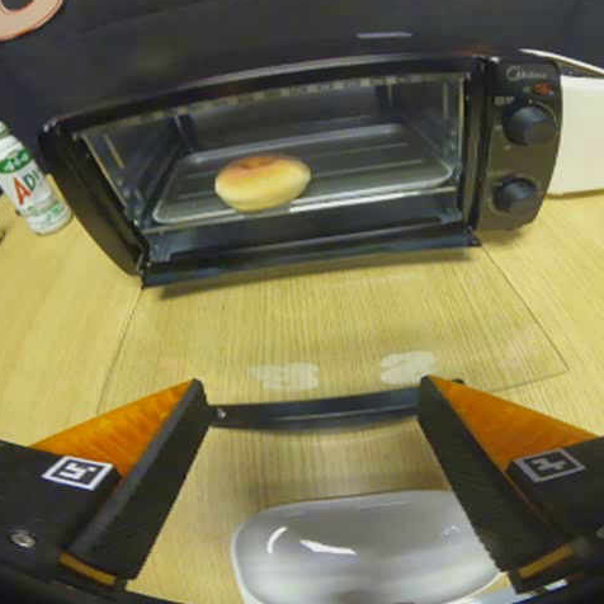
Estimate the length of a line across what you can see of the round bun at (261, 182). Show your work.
Actual size ~ 7.2 cm
Opposite edges: (217, 193), (310, 170)
Size in the image = sqrt((310 - 217)**2 + (193 - 170)**2) = 96 px
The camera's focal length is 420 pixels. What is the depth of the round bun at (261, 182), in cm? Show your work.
Depth = focal length * actual size / size in the image = 420 * 7.2 / 96 = 31.5 cm
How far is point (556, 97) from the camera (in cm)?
20.9
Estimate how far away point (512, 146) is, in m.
0.241
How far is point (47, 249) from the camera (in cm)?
44.3
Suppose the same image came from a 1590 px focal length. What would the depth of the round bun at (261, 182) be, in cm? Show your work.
Depth = focal length * actual size / size in the image = 1590 * 7.2 / 96 = 119.2 cm
